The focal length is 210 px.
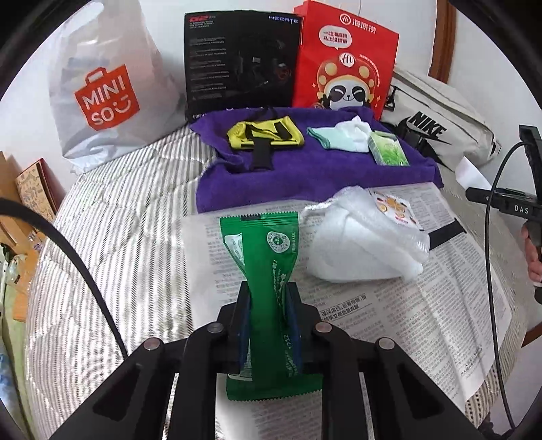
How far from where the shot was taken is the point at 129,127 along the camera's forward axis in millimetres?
239

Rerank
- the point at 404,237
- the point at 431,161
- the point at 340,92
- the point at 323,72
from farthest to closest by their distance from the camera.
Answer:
the point at 340,92 > the point at 323,72 > the point at 431,161 > the point at 404,237

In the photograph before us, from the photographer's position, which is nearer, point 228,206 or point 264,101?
point 228,206

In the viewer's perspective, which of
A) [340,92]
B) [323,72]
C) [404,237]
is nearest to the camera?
[404,237]

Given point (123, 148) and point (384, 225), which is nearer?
point (384, 225)

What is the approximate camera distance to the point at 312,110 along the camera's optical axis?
0.33 metres

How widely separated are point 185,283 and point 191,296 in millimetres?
16

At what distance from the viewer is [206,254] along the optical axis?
160mm

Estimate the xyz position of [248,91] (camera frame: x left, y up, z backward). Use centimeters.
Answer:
(3.6, 26.9, -32.2)

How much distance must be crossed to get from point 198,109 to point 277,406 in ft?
1.42

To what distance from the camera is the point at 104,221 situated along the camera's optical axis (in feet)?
0.60

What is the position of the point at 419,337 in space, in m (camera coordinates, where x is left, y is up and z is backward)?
(-0.123, -0.084, -0.120)

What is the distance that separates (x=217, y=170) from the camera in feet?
0.58

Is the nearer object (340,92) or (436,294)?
(436,294)

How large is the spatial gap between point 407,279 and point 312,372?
13.6cm

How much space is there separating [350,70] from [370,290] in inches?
16.47

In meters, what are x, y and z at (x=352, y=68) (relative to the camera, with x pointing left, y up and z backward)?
(-0.174, 0.340, -0.297)

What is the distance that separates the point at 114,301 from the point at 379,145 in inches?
14.76

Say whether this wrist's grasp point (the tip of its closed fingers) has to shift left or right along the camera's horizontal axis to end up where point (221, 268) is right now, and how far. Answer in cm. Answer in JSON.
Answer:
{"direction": "left", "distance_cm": 3.5}

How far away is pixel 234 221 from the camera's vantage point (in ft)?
0.42

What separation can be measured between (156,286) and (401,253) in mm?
211

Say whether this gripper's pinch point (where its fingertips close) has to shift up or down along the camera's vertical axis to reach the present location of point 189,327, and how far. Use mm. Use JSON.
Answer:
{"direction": "down", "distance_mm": 30}

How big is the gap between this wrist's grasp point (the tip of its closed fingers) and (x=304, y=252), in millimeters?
54

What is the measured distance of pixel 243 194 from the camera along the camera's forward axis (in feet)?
0.61

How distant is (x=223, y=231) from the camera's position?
0.419ft

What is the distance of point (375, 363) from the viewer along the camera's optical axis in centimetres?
6.1

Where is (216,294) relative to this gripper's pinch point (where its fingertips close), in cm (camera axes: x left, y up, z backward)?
(3.6, -0.8, -1.0)
